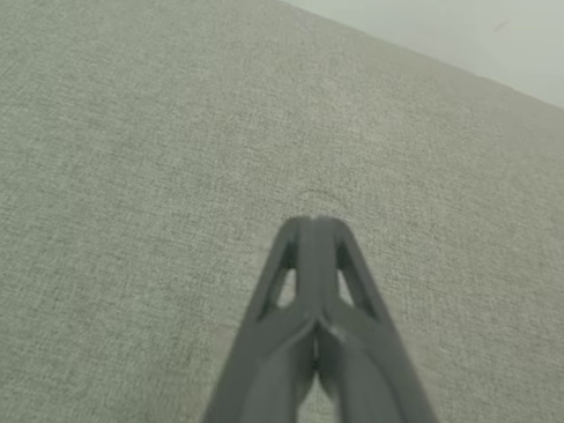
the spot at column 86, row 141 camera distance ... 22.9 cm
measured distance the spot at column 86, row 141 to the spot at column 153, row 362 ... 10.2 cm
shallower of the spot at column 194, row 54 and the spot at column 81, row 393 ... the spot at column 81, row 393
